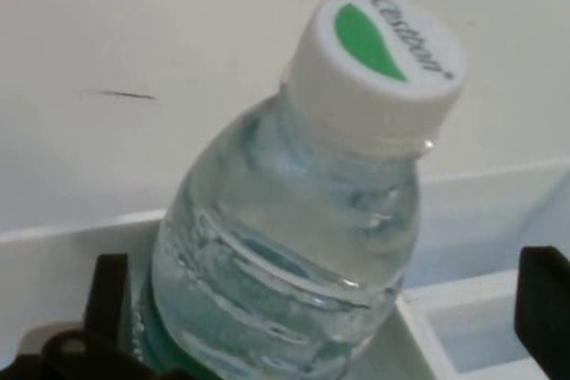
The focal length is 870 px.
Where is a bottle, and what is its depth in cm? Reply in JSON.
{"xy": [297, 241], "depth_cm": 18.6}
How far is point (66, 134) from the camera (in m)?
0.391
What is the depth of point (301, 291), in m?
0.190
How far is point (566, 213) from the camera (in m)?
0.332
